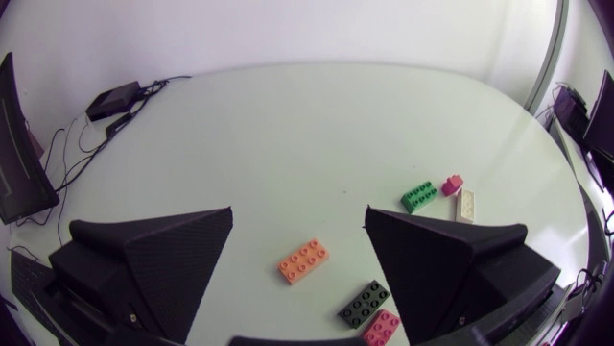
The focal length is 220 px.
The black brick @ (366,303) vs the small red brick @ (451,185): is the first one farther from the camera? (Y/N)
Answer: N
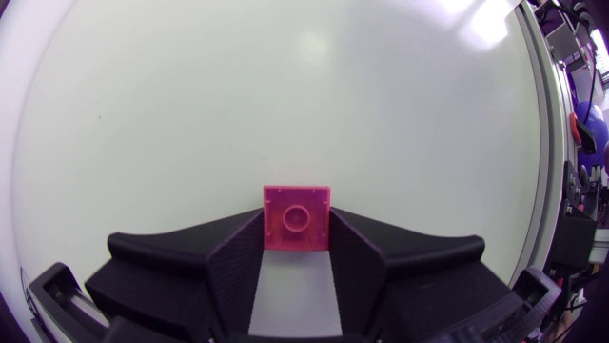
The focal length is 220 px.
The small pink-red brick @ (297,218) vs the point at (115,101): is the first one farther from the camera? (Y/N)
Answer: N
